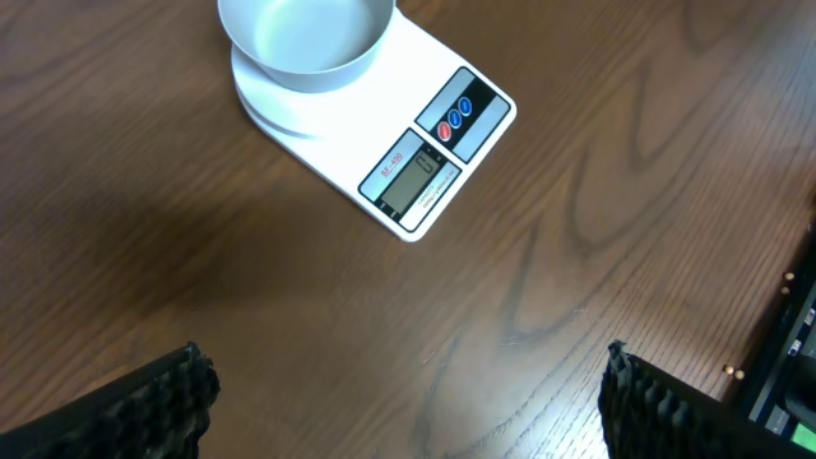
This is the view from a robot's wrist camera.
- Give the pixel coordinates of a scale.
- (x=421, y=161)
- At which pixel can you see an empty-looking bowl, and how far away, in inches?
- (x=306, y=46), 13 inches
